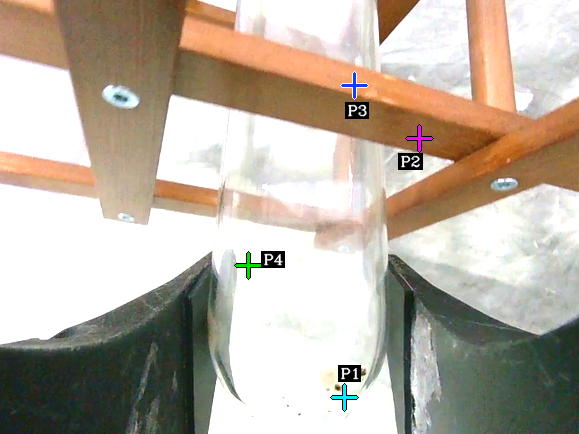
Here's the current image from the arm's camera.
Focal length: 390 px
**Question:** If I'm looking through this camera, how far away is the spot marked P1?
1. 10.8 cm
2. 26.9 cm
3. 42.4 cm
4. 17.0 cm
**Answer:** 1. 10.8 cm

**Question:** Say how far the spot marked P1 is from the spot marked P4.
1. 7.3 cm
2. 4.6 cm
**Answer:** 2. 4.6 cm

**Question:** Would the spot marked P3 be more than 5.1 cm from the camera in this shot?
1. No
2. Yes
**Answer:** 2. Yes

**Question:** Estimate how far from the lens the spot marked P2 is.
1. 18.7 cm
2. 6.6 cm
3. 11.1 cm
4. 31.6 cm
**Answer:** 3. 11.1 cm

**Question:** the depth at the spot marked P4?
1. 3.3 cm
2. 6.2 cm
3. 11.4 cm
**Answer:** 3. 11.4 cm

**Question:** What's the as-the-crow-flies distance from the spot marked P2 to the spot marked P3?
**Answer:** 2.8 cm

